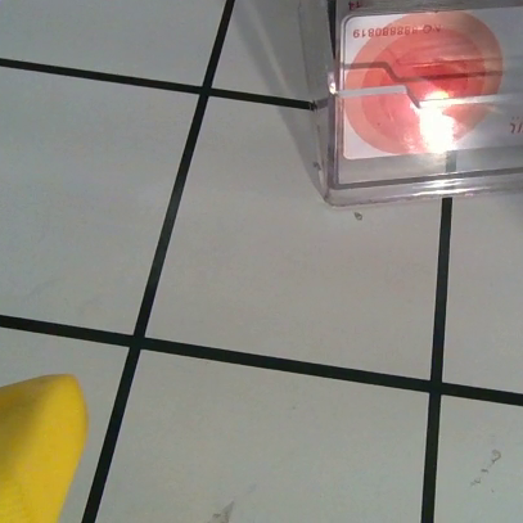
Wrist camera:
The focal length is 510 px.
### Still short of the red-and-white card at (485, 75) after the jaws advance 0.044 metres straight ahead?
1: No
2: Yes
2

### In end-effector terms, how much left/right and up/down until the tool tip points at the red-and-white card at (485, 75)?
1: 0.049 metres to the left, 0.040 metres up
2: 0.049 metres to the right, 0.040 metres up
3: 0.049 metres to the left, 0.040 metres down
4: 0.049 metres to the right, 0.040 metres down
2

